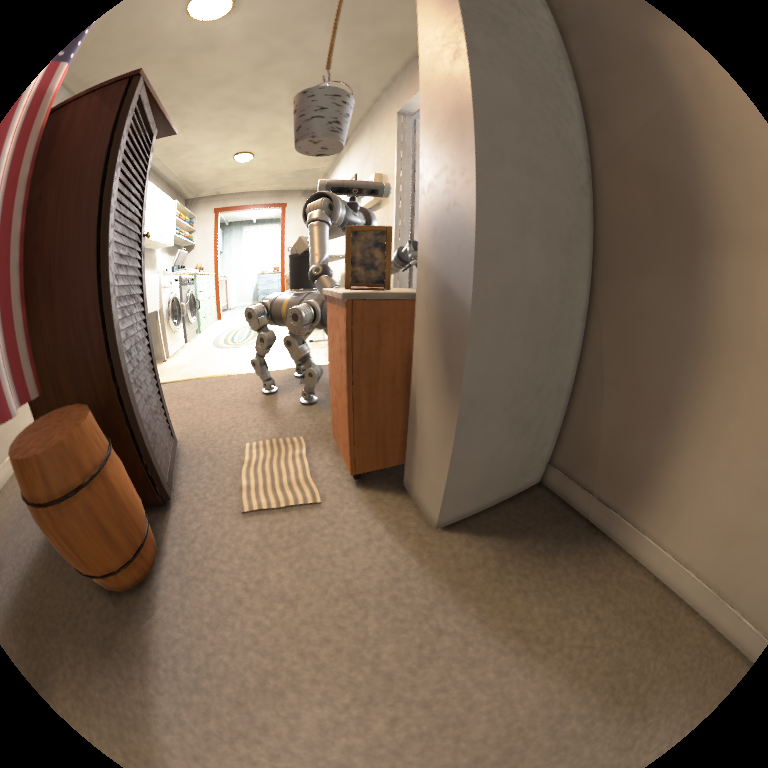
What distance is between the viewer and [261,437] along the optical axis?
1.14 meters

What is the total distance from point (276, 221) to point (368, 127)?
5932 mm

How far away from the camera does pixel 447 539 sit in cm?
69.0

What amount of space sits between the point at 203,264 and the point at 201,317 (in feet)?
4.99

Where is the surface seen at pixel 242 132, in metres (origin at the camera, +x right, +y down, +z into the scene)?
(-1.530, -2.719, 1.868)

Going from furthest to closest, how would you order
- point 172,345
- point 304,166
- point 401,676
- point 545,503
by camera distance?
1. point 304,166
2. point 172,345
3. point 545,503
4. point 401,676

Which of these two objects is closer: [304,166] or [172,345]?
[172,345]

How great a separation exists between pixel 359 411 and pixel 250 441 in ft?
2.03

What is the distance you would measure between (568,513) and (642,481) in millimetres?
287

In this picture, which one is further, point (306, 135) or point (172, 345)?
point (172, 345)

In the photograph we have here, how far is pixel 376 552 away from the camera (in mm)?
651

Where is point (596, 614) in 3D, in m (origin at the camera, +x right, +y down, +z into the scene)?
(0.528, 0.573, 0.377)

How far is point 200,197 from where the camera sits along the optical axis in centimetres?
354.6

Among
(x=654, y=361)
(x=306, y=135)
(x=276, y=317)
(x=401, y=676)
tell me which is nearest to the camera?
(x=401, y=676)

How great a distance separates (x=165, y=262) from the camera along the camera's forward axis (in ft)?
9.99

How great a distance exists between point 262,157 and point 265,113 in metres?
1.19

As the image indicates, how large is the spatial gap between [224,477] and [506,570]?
0.97 metres

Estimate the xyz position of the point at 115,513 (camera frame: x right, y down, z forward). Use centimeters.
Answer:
(-60.4, 29.1, 37.1)

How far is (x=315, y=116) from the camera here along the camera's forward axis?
0.40 meters

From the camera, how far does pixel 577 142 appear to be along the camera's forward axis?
446 mm

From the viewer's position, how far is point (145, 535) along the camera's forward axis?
0.46 m

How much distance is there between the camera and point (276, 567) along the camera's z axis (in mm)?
575

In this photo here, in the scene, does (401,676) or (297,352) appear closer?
(401,676)
